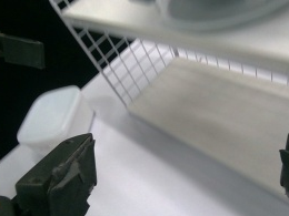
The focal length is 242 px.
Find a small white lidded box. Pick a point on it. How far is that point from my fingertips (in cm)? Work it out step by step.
Where the fingertips would meet: pixel (186, 151), depth ≈ 11.2 cm
Small white lidded box: pixel (51, 116), depth ≈ 42.7 cm
Ahead = object depth − fingertip depth = 42.7 − 11.2 = 31.5 cm
Right of the fingertips ≈ -21.4 cm
Down from the fingertips ≈ -3.8 cm
Distance = √(ahead² + right² + down²) = √(31.5² + (-21.4)² + (-3.8)²) = 38.3 cm
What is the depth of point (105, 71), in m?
0.57
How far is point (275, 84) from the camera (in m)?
0.36
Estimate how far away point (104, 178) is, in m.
0.39
